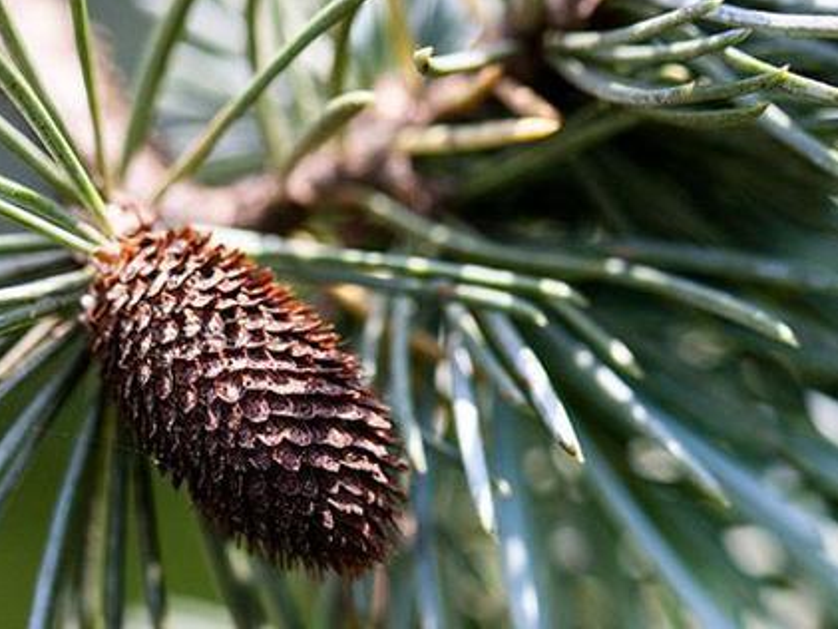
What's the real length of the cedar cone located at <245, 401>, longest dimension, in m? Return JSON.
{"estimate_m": 0.024}
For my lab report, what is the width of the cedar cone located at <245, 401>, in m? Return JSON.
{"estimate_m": 0.013}
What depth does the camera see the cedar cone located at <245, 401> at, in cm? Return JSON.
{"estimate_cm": 13.2}
